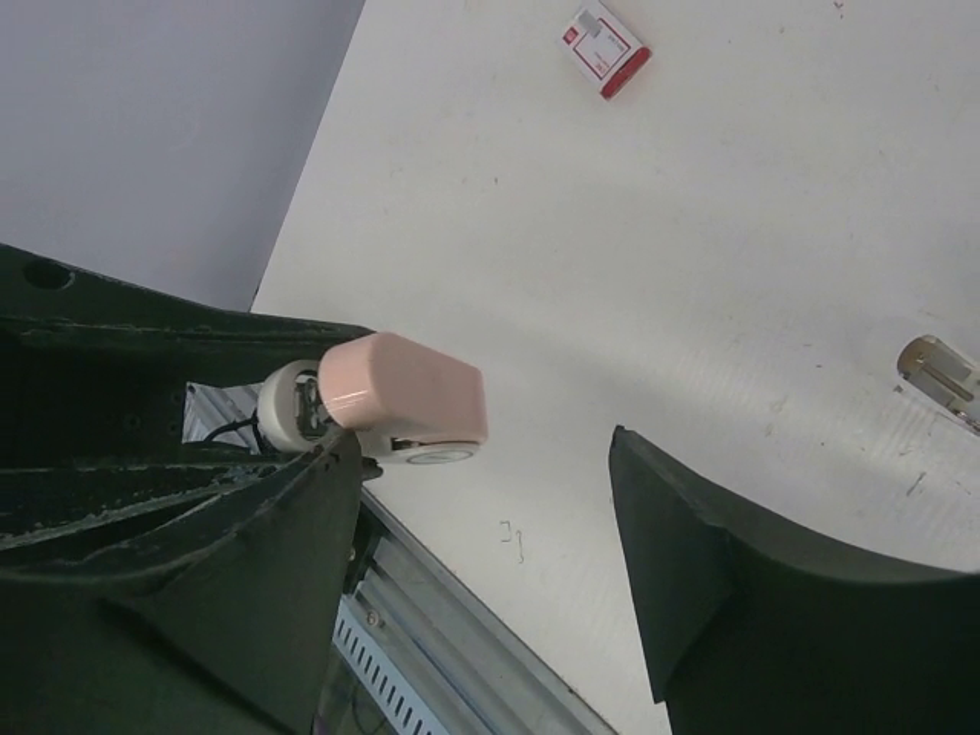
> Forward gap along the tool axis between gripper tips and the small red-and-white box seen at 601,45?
342 millimetres or so.
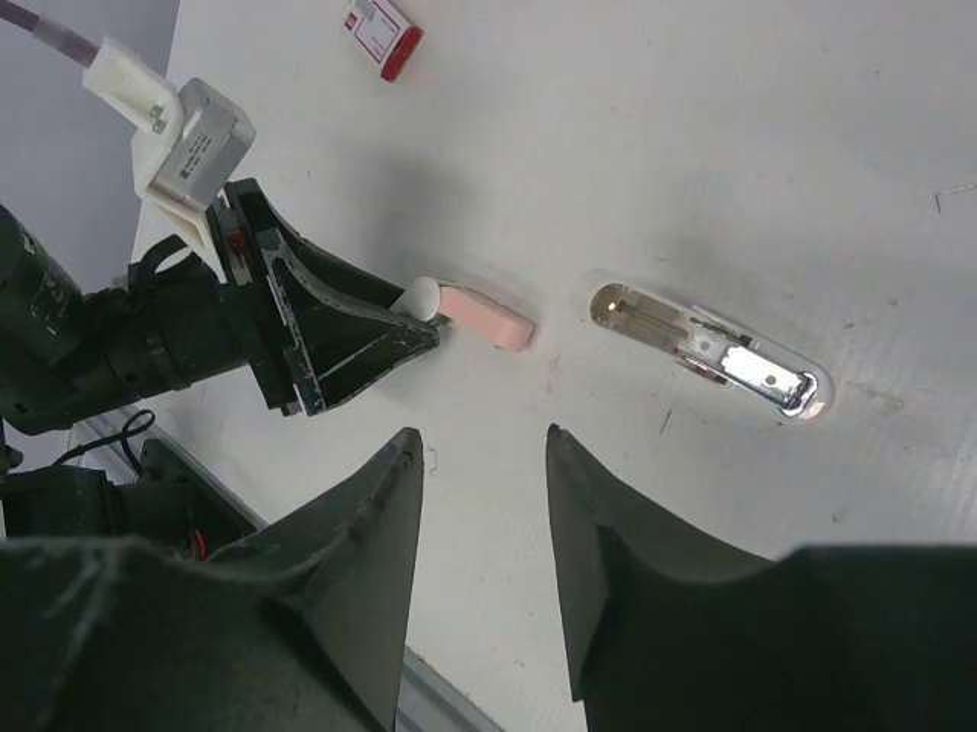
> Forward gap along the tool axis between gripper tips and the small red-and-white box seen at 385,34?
340 millimetres or so.
